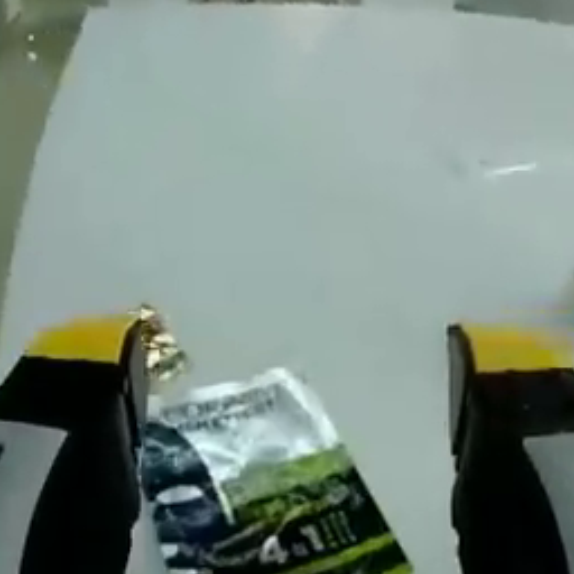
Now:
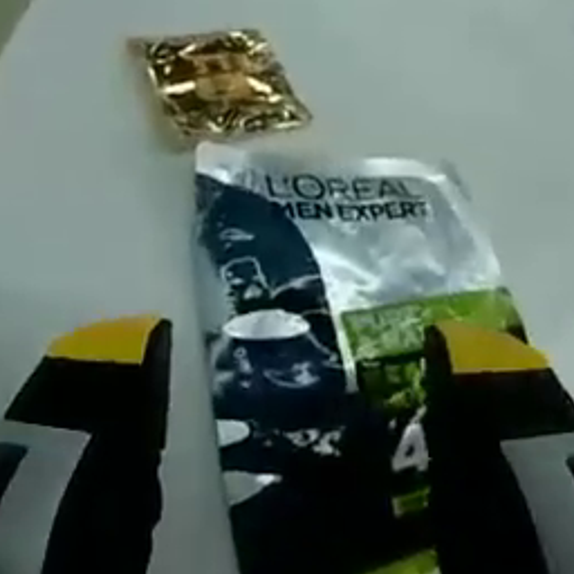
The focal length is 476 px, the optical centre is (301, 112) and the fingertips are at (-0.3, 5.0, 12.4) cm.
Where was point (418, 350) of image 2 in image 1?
[271, 494]
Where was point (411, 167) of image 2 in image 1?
[262, 379]
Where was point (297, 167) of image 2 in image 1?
[183, 399]
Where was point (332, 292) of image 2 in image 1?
[214, 471]
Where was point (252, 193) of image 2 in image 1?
[157, 423]
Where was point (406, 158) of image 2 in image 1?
[260, 373]
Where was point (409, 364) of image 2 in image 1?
[264, 504]
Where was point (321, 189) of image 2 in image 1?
[200, 410]
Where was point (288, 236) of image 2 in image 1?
[182, 444]
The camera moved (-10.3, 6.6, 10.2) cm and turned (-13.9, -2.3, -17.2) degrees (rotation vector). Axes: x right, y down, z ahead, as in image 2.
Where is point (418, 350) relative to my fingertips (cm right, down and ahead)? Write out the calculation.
In image 1: (271, 494)
Lens distortion: too large to triangulate
Depth: about 14.8 cm
Right of the camera: about 4.1 cm
Down from the camera: about 8.3 cm
Offset = (right, down, depth) - fingertips = (4.1, 8.3, 14.8) - (-0.3, 5.0, 12.4) = (4.4, 3.3, 2.4) cm
Would the fingertips close on that exact spot? no
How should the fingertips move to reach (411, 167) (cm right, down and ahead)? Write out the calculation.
In image 1: (262, 379)
Lens distortion: too large to triangulate
Depth: about 21.3 cm
Right of the camera = (x - centre x) * depth / focal length = (411 - 301) * 21.3 / 476 = 4.9 cm
Down from the camera = (y - centre y) * depth / focal length = (167 - 112) * 21.3 / 476 = 2.5 cm
Offset = (right, down, depth) - fingertips = (4.9, 2.5, 21.3) - (-0.3, 5.0, 12.4) = (5.2, -2.5, 8.9) cm
Would the fingertips close on that exact spot? no
